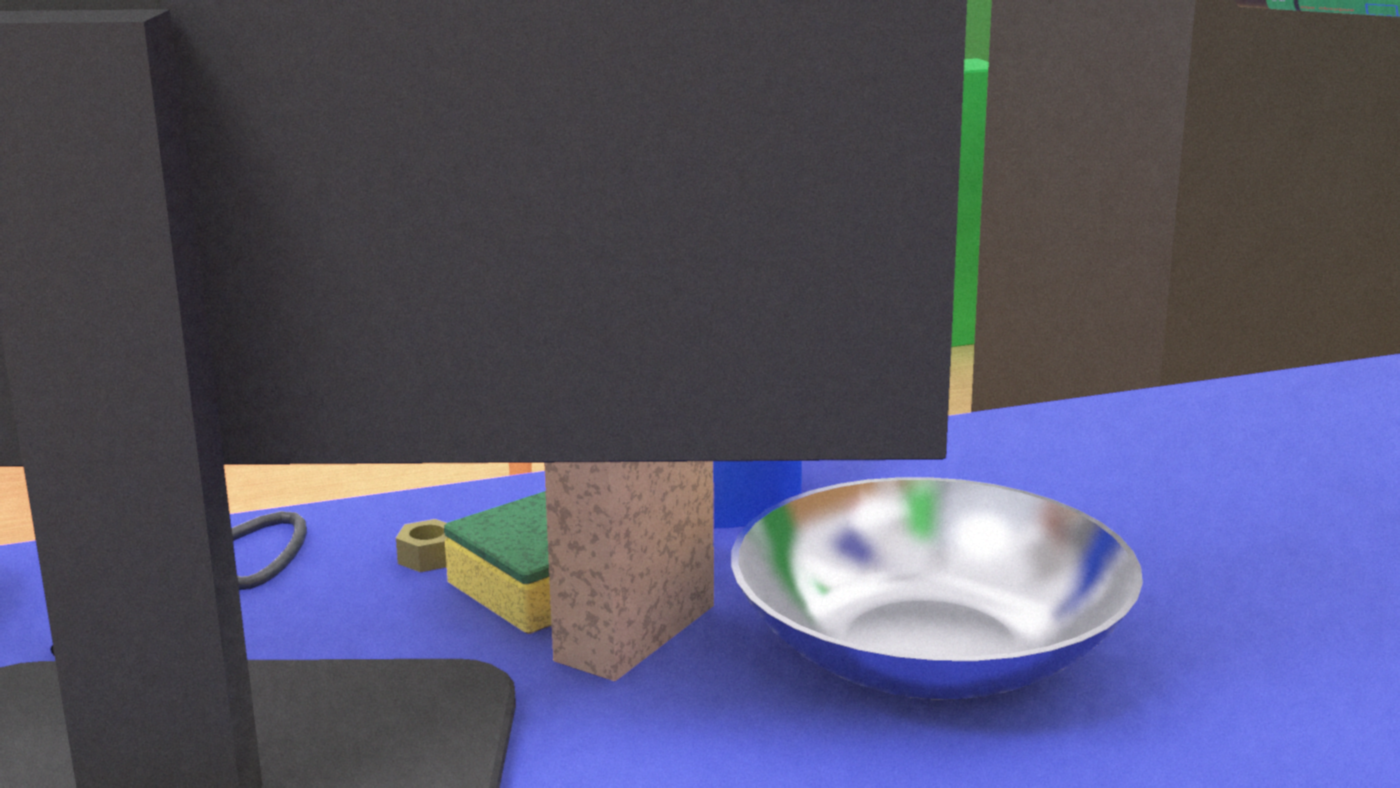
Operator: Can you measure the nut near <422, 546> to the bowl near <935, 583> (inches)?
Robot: 9.1 inches
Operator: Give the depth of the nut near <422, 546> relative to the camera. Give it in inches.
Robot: 30.3 inches
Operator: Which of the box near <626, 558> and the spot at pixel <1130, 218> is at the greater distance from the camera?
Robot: the spot at pixel <1130, 218>
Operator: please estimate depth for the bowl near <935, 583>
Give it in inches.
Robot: 29.3 inches
